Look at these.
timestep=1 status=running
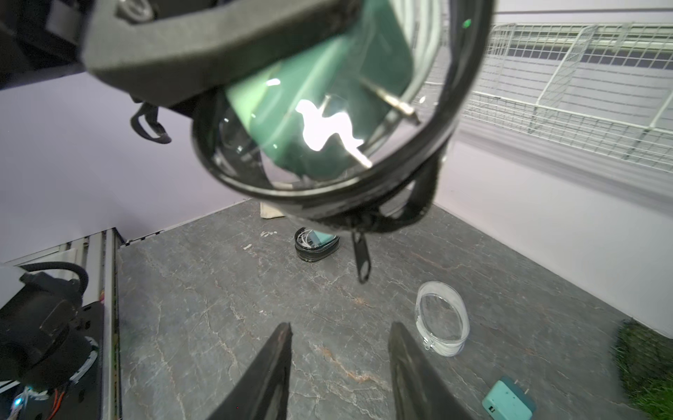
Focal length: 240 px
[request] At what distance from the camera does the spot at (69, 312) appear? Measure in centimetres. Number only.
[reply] 29.5
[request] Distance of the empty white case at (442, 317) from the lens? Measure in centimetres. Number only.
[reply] 41.0
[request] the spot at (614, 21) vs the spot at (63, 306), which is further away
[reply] spot at (614, 21)
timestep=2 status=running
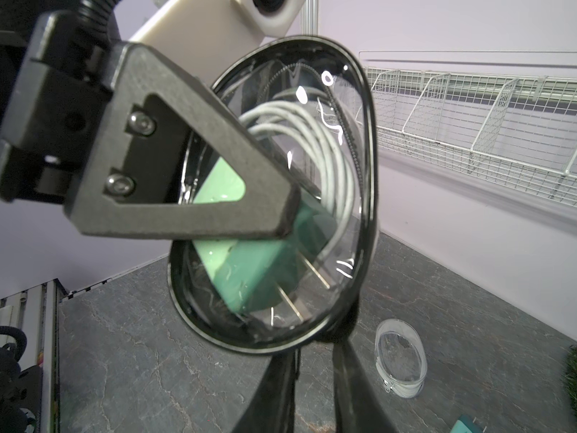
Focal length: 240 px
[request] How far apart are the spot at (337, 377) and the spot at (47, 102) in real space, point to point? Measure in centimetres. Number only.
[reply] 11.6
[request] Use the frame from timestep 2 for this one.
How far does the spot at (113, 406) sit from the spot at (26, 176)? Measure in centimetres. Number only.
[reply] 44.1
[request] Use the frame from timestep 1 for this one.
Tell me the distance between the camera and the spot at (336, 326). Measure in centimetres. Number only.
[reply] 39.4
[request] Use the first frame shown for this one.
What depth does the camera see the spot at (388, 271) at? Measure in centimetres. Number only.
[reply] 48.6
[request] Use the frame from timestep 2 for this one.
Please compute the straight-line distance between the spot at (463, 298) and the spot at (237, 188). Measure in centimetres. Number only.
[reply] 60.3
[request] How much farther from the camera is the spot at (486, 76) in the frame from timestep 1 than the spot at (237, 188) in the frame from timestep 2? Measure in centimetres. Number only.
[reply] 42.5
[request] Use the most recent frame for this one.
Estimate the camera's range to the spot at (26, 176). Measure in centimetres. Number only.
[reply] 8.4
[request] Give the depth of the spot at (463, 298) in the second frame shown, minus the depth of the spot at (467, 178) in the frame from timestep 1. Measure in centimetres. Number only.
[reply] -10.7
